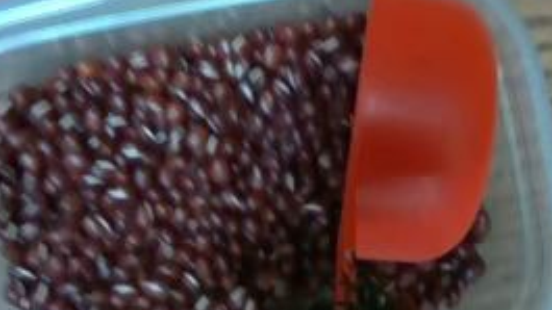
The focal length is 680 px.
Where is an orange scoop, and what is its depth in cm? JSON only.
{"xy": [423, 123], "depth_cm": 12.6}
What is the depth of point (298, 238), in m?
0.193
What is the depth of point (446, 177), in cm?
12.6
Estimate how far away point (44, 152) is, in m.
0.180
